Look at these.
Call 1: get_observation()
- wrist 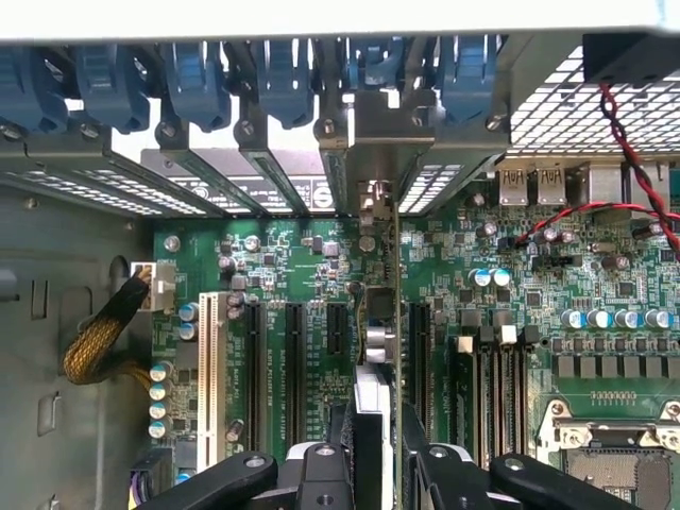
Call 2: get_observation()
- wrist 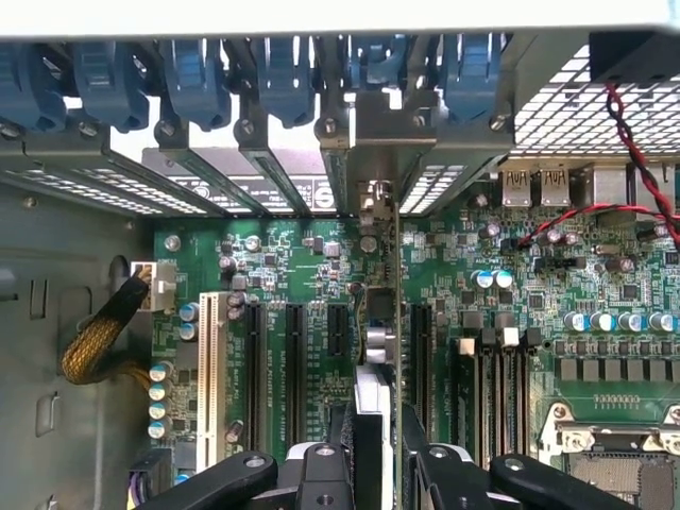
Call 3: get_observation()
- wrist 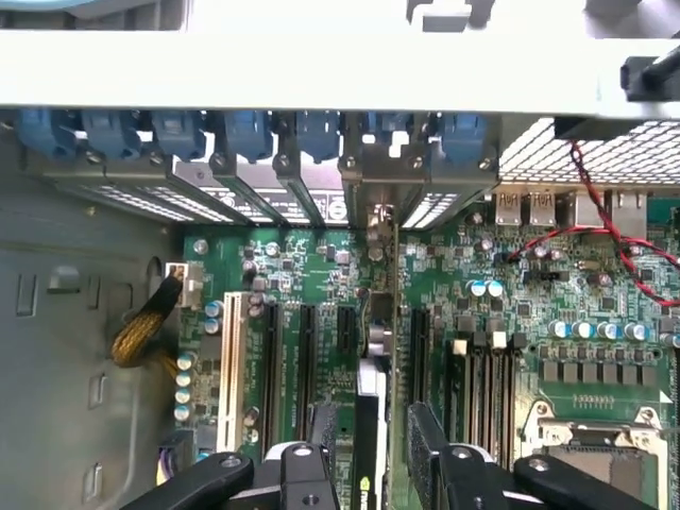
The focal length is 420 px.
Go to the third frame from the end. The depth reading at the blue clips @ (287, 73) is 3.6 inches.
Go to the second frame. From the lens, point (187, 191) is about 6.3 inches away.
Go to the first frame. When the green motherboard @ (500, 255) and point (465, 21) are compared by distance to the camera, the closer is point (465, 21).
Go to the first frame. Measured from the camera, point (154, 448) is 8.2 inches away.
